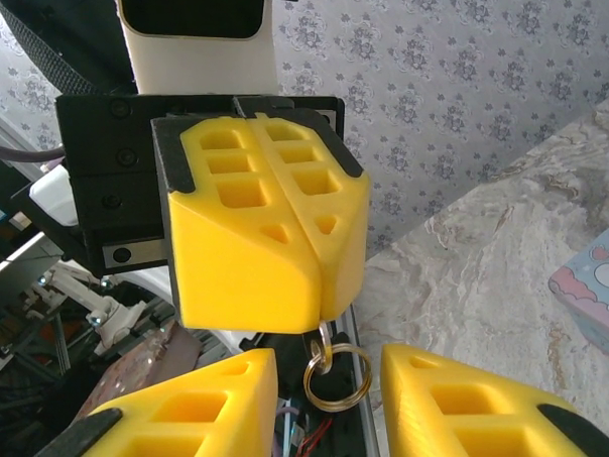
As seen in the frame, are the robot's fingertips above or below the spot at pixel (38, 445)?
above
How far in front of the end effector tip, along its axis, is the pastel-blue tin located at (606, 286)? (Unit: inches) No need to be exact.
7
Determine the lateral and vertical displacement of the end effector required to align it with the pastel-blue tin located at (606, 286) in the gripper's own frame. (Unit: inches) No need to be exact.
9 to the right, then 4 down
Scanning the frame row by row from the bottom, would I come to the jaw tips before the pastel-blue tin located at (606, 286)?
yes
